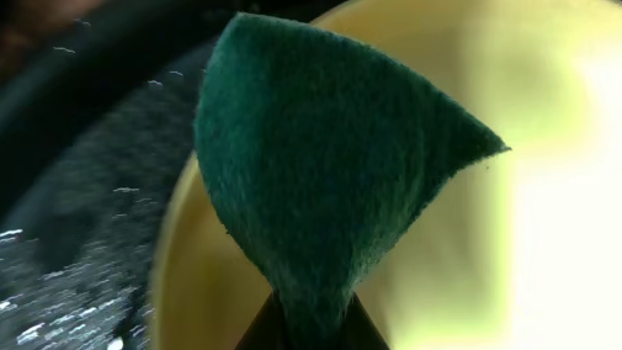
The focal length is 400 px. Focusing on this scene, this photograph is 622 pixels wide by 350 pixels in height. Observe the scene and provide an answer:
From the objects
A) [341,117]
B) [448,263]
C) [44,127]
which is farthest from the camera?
[448,263]

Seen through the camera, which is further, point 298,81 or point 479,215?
point 479,215

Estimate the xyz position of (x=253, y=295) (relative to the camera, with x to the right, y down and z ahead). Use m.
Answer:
(-0.016, 0.034, 0.114)

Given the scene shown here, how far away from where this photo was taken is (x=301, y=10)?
121 mm

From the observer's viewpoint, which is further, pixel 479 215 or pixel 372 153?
pixel 479 215

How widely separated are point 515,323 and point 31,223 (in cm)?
14.8

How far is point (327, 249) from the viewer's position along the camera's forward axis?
2.85 inches

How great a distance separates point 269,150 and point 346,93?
0.057 feet

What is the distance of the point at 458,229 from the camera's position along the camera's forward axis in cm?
12.6

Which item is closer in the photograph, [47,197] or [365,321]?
[365,321]

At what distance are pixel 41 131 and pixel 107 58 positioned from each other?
0.025 m

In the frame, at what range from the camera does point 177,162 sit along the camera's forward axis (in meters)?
0.116

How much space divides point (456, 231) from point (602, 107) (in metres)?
0.068

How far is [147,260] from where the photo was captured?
4.47 inches

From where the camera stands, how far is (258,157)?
0.073 m

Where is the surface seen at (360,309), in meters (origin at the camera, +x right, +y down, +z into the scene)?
(0.010, 0.027, 0.081)

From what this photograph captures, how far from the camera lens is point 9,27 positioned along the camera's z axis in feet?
0.349

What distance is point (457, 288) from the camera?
0.126 m

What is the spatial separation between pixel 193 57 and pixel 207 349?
84mm

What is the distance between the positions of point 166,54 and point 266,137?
2.27 inches

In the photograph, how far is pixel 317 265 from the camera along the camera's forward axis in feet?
0.239

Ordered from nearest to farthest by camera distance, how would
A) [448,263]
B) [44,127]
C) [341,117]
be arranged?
[341,117], [44,127], [448,263]

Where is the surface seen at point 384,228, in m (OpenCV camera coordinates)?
(0.013, 0.010, 0.073)
